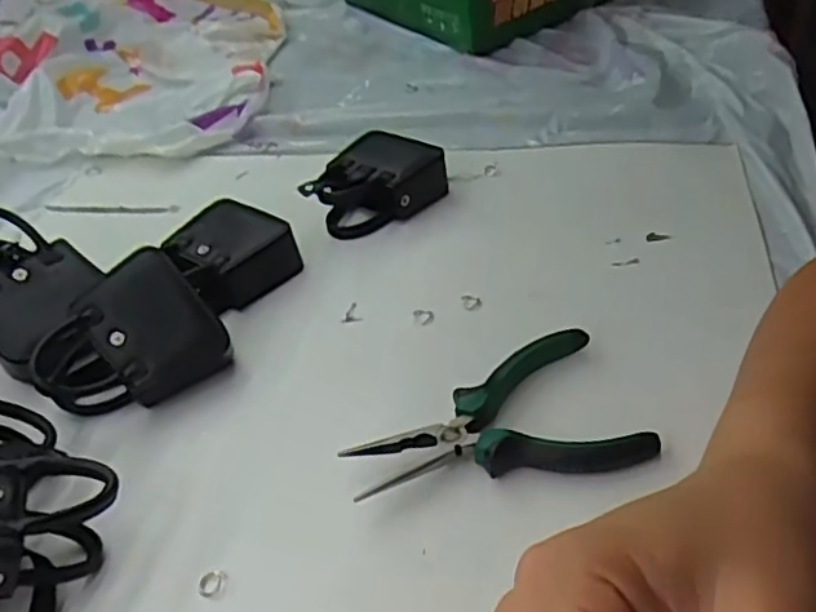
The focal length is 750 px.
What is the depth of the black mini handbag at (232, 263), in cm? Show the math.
Opposite edges: (198, 294), (288, 222)
Actual span across the line of sight ≈ 7.8 cm
Apparent span = sqrt((288 - 198)^2 + (294 - 222)^2) = 115 px
Distance from the camera = focal length * actual span / apparent span = 750 * 7.8 / 115 = 50.9 cm
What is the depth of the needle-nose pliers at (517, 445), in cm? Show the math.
Opposite edges: (339, 455), (661, 445)
Actual span across the line of sight ≈ 17.6 cm
Apparent span = sqrt((661 - 339)^2 + (455 - 445)^2) = 322 px
Distance from the camera = focal length * actual span / apparent span = 750 * 17.6 / 322 = 41.0 cm
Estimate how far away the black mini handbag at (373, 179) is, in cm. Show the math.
Opposite edges: (326, 229), (444, 151)
Actual span across the line of sight ≈ 10.6 cm
Apparent span = sqrt((444 - 326)^2 + (229 - 151)^2) = 141 px
Distance from the camera = focal length * actual span / apparent span = 750 * 10.6 / 141 = 56.4 cm
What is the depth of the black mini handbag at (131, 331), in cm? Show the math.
Opposite edges: (57, 405), (195, 289)
Actual span across the line of sight ≈ 10.4 cm
Apparent span = sqrt((195 - 57)^2 + (405 - 289)^2) = 180 px
Distance from the camera = focal length * actual span / apparent span = 750 * 10.4 / 180 = 43.3 cm
